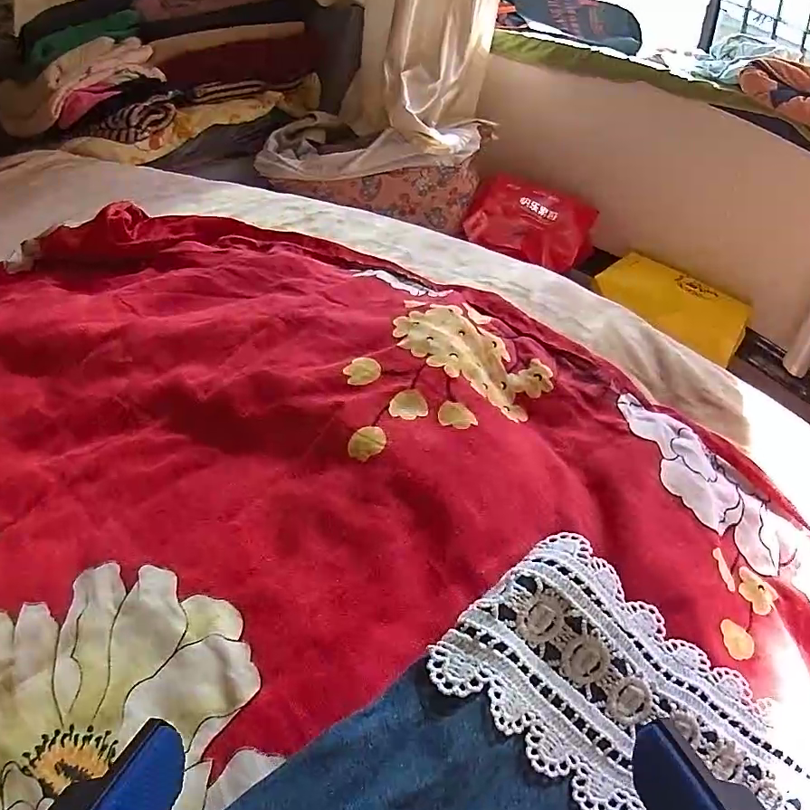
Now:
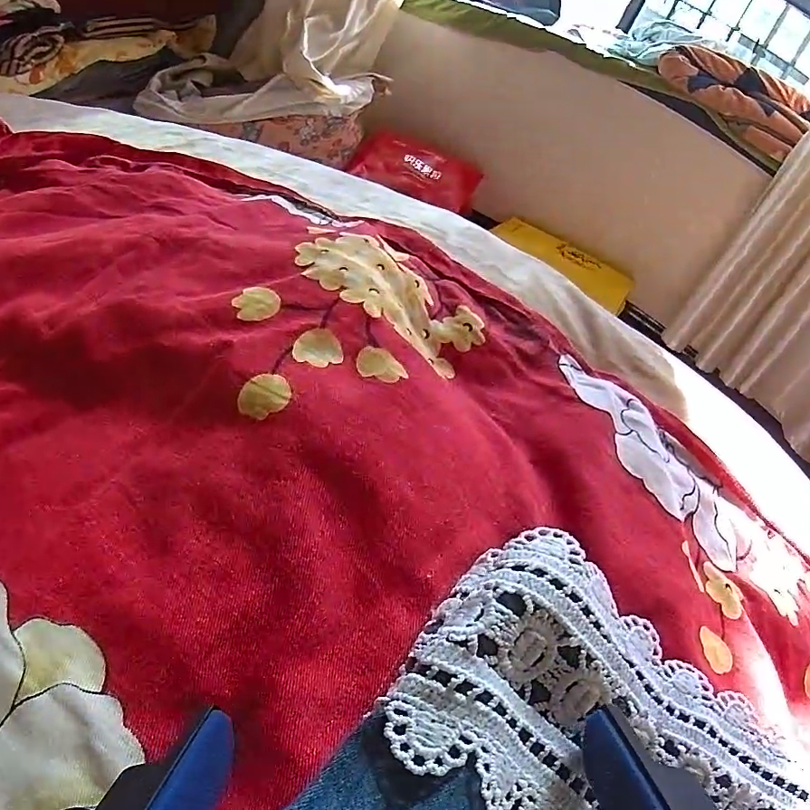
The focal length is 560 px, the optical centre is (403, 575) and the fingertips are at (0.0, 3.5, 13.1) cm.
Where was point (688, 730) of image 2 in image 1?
[681, 693]
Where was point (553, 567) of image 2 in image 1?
[563, 559]
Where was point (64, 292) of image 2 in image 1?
[212, 364]
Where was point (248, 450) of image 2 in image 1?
[354, 482]
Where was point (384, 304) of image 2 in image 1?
[462, 365]
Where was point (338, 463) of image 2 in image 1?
[419, 492]
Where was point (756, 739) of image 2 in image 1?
[746, 709]
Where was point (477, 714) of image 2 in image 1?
[494, 658]
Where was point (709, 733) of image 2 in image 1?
[701, 697]
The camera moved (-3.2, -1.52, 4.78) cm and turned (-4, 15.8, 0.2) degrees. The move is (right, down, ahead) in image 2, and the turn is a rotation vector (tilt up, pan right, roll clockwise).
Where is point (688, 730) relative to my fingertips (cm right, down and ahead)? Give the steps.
Same point in image 1: (681, 693)
Lens distortion: significant, but it mostly cancels in the depth
Corrected for the turn = (681, 693) rotated by (4, -15.8, -0.2) degrees = (506, 643)
Parallax in x = 506 - 688 = -182 px
Pixels from centre = 506 - 403 = 103 px
Depth = (focal length * move right - pixels from centre * move ahead) / parallax = (560 * (-3.2) - 103 * 4.78) / (-182) = (-1792 - 492.34) / (-182) = -2284.34 / (-182) = 12.6 cm
Right of the camera ~ 7.3 cm
Down from the camera ~ 4.0 cm
From the fingertips = (right, down, depth) - fingertips = (7.3, 4.0, 12.6) - (0.0, 3.5, 13.1) = (7.3, 0.5, -0.5) cm
Would closing now pinch that exact spot? no
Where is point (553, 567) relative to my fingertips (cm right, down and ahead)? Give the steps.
Same point in image 1: (563, 559)
Lens distortion: small
Corrected for the turn = (563, 559) rotated by (4, -15.8, -0.2) degrees = (405, 521)
Parallax in x = 405 - 553 = -148 px
Pixels from centre = 405 - 403 = 2 px
Depth = (focal length * move right - pixels from centre * move ahead) / parallax = (560 * (-3.2) - 2 * 4.78) / (-148) = (-1792 - 9.56) / (-148) = -1801.56 / (-148) = 12.2 cm
Right of the camera = (x - centre x) * depth / focal length = (553 - 403) * 12.2 / 560 = 3.3 cm
Down from the camera = (y - centre y) * depth / focal length = (567 - 575) * 12.2 / 560 = -0.2 cm
From the fingertips = (right, down, depth) - fingertips = (3.3, -0.2, 12.2) - (0.0, 3.5, 13.1) = (3.3, -3.7, -0.9) cm
Would closing now pinch that exact spot? no
